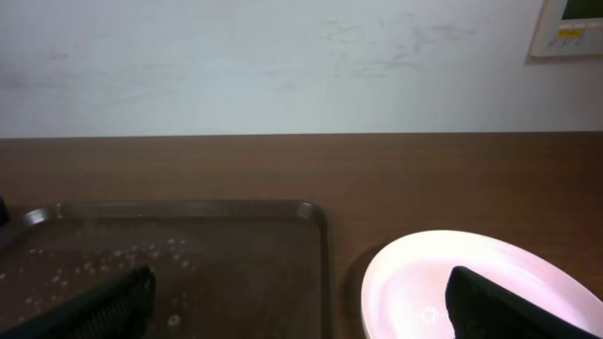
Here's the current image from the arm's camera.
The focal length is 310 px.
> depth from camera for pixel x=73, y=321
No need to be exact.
Depth: 6 centimeters.
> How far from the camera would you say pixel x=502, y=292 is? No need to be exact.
7 centimeters from the camera.
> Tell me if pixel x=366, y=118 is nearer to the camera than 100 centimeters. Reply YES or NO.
YES
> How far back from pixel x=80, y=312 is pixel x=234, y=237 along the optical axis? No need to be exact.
About 30 centimeters.
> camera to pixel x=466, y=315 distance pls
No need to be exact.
8 centimeters.
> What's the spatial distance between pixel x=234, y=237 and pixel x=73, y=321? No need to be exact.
About 31 centimeters, straight-line.
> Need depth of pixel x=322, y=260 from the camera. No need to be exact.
That's 32 centimeters.
